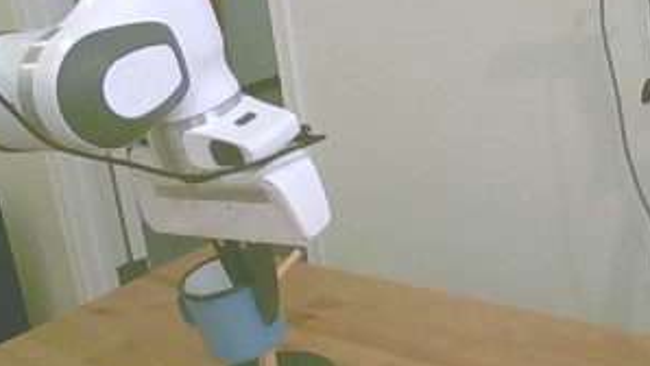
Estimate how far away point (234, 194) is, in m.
0.721
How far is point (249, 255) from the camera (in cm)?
75.5
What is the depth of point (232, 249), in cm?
76.5
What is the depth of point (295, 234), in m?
0.696
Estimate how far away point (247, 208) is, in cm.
71.5
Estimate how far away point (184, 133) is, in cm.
68.5
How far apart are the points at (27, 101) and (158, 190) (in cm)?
19.3
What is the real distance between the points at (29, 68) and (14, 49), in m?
0.040
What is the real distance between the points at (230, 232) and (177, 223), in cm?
6.4
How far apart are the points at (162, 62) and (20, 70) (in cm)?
9.9
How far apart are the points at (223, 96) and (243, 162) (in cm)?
6.0
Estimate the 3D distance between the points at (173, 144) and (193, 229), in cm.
11.1
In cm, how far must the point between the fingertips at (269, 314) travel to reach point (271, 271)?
4.9
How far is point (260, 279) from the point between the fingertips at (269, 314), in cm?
5.1
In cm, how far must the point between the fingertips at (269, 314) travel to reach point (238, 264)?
6.3
